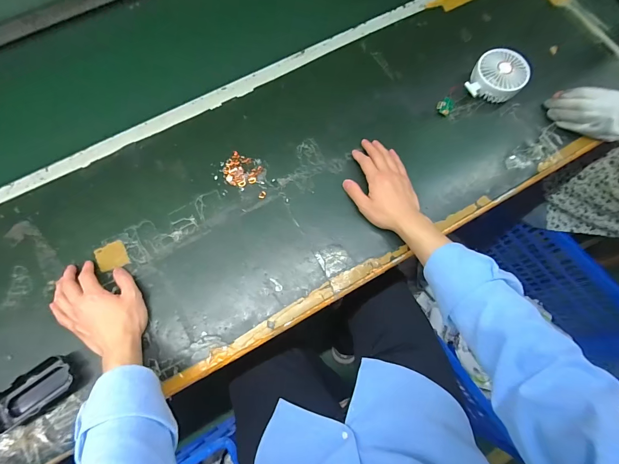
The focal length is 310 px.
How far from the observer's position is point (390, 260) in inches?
19.37

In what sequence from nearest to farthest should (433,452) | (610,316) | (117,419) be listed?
(117,419) < (433,452) < (610,316)

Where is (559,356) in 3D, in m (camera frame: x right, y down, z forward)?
(0.237, 0.118, 0.298)

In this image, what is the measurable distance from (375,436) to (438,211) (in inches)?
14.36

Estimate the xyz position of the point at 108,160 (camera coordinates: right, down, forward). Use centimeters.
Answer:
(-34.3, -12.1, 53.6)

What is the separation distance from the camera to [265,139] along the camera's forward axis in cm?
55.2

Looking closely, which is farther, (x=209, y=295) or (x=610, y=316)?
(x=610, y=316)

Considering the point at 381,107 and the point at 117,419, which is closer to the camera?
the point at 117,419

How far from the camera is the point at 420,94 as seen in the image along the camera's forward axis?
0.56 metres

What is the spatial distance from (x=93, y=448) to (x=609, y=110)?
81.4 cm

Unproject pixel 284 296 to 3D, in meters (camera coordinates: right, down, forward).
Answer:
(-0.038, 0.099, 0.480)

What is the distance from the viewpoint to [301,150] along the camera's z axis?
544 millimetres

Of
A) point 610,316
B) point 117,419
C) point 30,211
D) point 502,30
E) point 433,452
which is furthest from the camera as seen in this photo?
point 610,316

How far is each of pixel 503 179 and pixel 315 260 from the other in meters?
0.34

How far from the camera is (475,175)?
1.758 ft

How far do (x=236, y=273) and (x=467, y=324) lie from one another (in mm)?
326

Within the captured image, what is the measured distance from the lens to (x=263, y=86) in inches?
22.88

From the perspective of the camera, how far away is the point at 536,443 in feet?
0.92

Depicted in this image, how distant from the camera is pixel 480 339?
1.169 feet

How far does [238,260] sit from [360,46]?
18.23 inches

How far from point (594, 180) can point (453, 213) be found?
421mm

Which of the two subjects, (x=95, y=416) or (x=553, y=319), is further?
(x=553, y=319)

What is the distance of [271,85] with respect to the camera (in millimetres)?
583
